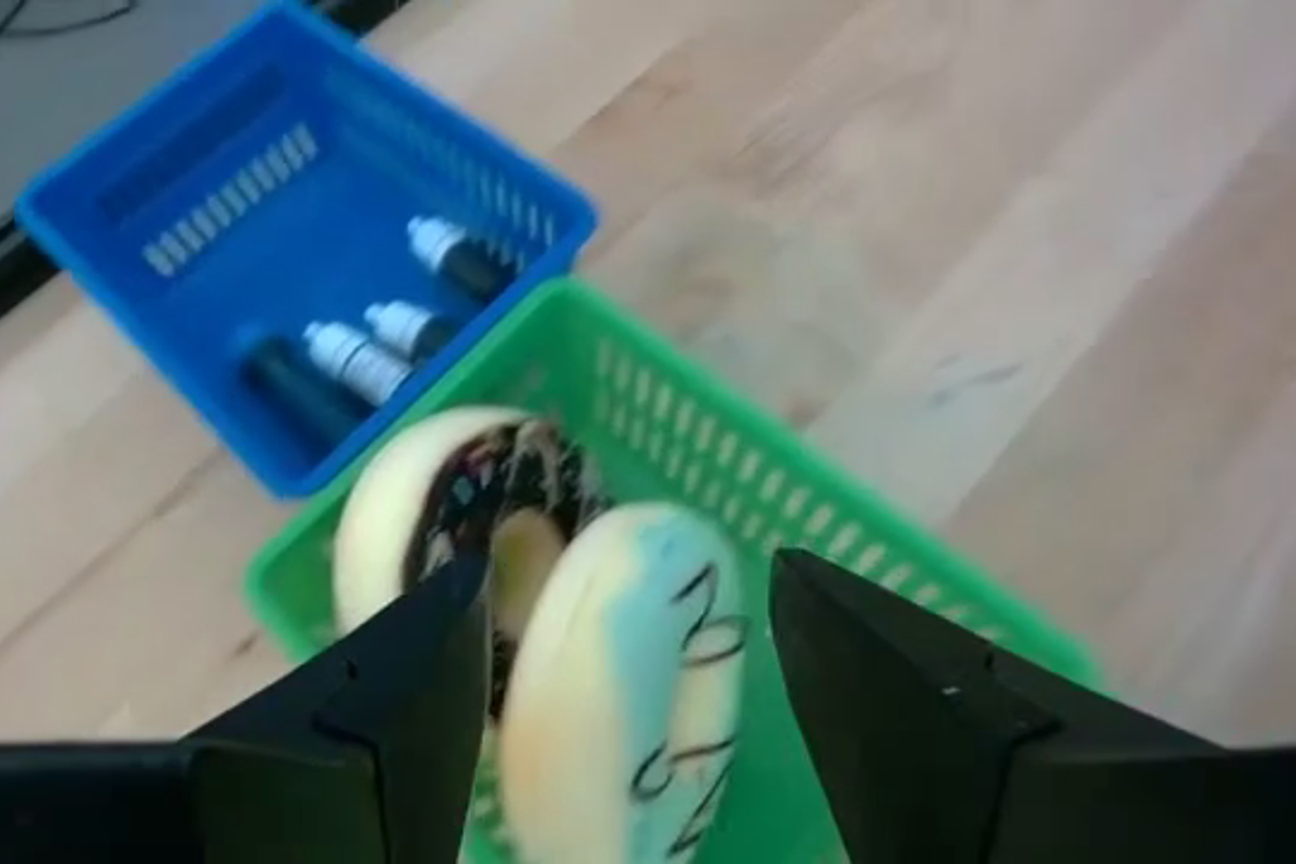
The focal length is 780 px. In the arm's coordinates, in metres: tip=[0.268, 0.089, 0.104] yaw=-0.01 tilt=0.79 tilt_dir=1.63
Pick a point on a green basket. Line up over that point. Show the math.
Green basket: pixel (570, 361)
Where the gripper would land: (629, 629)
Offset right in the image ≈ -0.013 m
Offset up in the image ≈ 0.085 m
Image right, in the arm's axes = (cos(yaw), sin(yaw)) = (cos(-0.01), sin(-0.01)) = (1.000, -0.010)
Image up, in the arm's axes = (-sin(yaw), cos(yaw)) = (0.010, 1.000)
Move = offset right × image right + offset up × image up = -0.013 × (1.000, -0.010) + 0.085 × (0.010, 1.000) = (-0.012, 0.085) m
New position = tip + move = (0.268, 0.089) + (-0.012, 0.085) = (0.256, 0.174) m
Length of the move = √((-0.012)² + 0.085²) = 0.086 m
Lined up already (within 0.02 m)? 0.086 ≥ 0.02, so no
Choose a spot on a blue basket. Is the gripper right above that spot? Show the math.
Blue basket: pixel (219, 217)
Where the gripper would land: (629, 629)
Offset right in the image ≈ -0.144 m
Offset up in the image ≈ 0.168 m
Image right, in the arm's axes = (cos(yaw), sin(yaw)) = (cos(-0.01), sin(-0.01)) = (1.000, -0.010)
Image up, in the arm's axes = (-sin(yaw), cos(yaw)) = (0.010, 1.000)
Move = offset right × image right + offset up × image up = -0.144 × (1.000, -0.010) + 0.168 × (0.010, 1.000) = (-0.142, 0.169) m
New position = tip + move = (0.268, 0.089) + (-0.142, 0.169) = (0.126, 0.258) m
Length of the move = √((-0.142)² + 0.169²) = 0.221 m
Lined up (within 0.02 m)? 0.221 ≥ 0.02, so no
